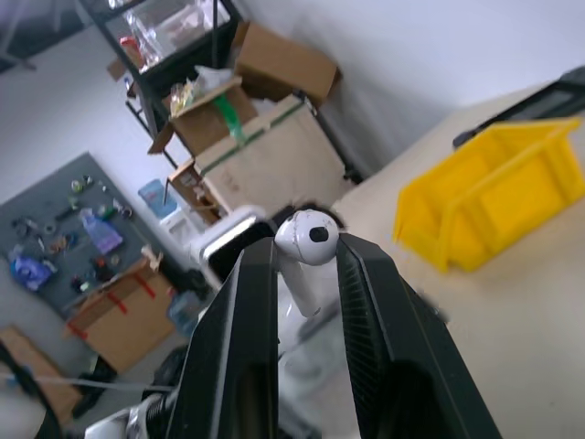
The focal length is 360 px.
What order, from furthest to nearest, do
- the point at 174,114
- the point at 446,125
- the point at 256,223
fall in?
the point at 174,114 → the point at 446,125 → the point at 256,223

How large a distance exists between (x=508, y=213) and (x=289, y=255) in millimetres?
327

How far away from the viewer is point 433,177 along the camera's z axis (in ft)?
1.460

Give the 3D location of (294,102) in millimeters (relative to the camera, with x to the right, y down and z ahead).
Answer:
(23, -381, 1195)

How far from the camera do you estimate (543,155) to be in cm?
34.0

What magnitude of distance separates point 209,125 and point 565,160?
97.7 cm

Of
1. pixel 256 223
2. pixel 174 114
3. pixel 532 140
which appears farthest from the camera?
pixel 174 114

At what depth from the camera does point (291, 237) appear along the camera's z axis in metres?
0.100

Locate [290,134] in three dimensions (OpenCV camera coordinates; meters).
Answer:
(0.008, -0.275, 1.194)

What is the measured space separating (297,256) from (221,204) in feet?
3.566

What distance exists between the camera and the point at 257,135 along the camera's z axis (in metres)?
1.162

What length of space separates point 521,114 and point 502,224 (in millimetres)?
323

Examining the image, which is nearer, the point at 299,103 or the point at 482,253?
the point at 482,253

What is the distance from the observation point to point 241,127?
1.149 metres

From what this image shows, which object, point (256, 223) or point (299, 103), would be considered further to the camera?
point (299, 103)

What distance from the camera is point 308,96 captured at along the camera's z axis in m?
1.237

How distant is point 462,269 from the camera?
373mm

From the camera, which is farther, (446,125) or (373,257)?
(446,125)

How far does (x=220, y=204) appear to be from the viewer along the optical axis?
120.7cm

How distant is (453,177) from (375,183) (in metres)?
0.331

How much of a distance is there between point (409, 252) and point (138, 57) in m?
1.298

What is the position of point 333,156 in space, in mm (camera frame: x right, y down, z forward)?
(156, -210, 1240)

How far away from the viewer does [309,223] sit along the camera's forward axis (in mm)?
100
